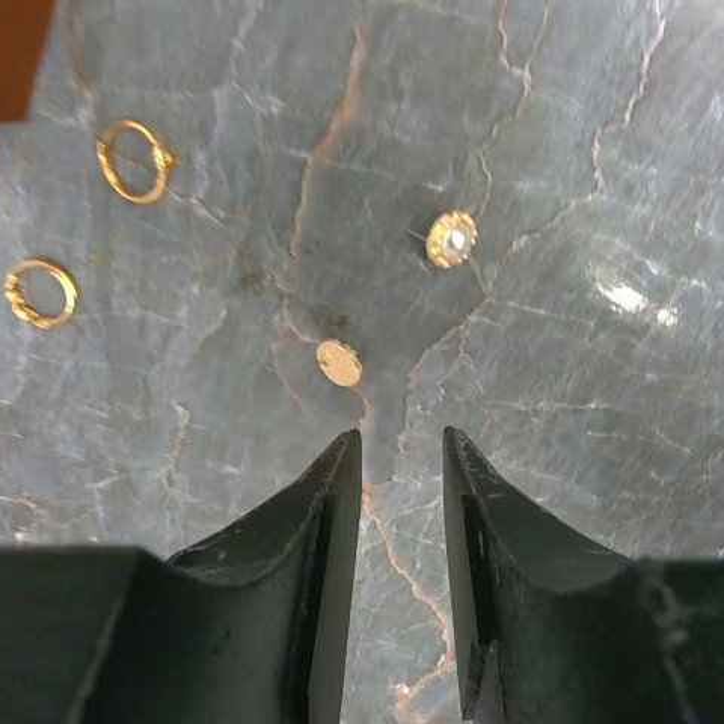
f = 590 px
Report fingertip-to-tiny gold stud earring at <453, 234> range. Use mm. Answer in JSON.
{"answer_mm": 53}
